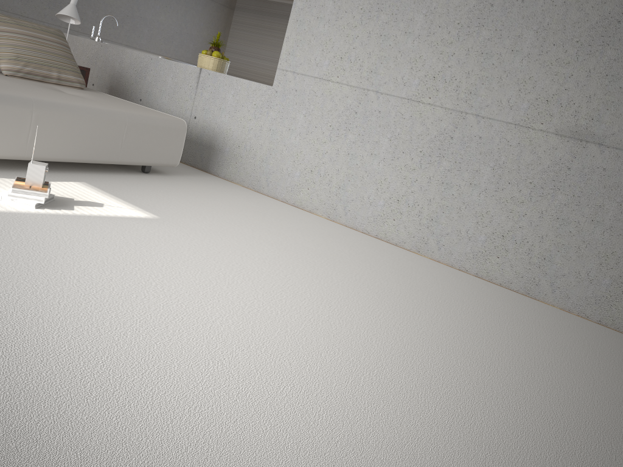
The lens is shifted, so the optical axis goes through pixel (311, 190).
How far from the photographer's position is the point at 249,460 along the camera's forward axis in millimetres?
1438

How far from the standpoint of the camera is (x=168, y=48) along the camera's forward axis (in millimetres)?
9464

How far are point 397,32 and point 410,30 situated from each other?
4.4 inches

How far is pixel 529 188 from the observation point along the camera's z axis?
3.95m

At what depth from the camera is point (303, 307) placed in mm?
2596

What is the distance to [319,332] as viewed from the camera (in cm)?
237

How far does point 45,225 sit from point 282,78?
281 centimetres

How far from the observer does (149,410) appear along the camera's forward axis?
1.54 metres

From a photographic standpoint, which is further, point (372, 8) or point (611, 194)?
point (372, 8)

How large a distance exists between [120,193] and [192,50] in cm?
673

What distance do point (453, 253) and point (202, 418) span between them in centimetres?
304

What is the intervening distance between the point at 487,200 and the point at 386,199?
0.83 m

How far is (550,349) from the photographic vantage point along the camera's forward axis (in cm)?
294

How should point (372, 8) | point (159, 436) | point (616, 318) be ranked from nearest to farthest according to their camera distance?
1. point (159, 436)
2. point (616, 318)
3. point (372, 8)

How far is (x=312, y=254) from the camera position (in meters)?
3.55

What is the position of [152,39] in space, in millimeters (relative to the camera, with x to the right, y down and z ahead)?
(-2700, -2569, 9127)

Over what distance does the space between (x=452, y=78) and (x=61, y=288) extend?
3.23 meters

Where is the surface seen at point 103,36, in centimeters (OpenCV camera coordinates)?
(-323, -239, 835)

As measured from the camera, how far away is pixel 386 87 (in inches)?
178

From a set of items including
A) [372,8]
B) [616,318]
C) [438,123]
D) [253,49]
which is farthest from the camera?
[253,49]

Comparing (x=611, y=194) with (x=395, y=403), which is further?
(x=611, y=194)

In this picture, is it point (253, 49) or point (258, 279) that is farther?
point (253, 49)

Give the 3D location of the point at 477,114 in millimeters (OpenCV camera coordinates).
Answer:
(1275, -584, 4136)
